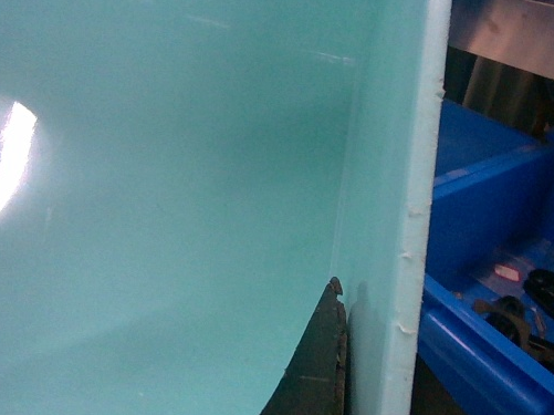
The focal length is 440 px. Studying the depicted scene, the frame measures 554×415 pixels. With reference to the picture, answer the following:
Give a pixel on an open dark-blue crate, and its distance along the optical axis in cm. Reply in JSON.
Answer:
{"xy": [495, 366], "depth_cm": 30.5}

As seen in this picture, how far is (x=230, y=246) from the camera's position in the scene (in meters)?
0.169

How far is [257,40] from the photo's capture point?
0.570 feet

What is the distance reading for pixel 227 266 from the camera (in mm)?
168

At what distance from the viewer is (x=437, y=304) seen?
0.341 m

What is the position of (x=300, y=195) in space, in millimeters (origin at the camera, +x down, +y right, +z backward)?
(-5, 9, -168)

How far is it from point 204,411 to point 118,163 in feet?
0.326

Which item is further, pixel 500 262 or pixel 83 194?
pixel 500 262

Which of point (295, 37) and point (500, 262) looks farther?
point (500, 262)

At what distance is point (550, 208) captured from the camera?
0.635m

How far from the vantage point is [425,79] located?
6.5cm

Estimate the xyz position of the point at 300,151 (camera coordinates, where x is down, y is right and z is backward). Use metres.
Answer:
(-0.022, 0.009, -0.169)

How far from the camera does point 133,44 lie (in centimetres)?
18.1

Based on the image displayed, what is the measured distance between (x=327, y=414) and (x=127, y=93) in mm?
153

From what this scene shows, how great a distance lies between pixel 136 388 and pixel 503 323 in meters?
0.473

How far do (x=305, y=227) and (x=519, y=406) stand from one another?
0.238 metres

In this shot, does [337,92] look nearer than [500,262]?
Yes

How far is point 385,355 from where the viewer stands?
0.065 meters
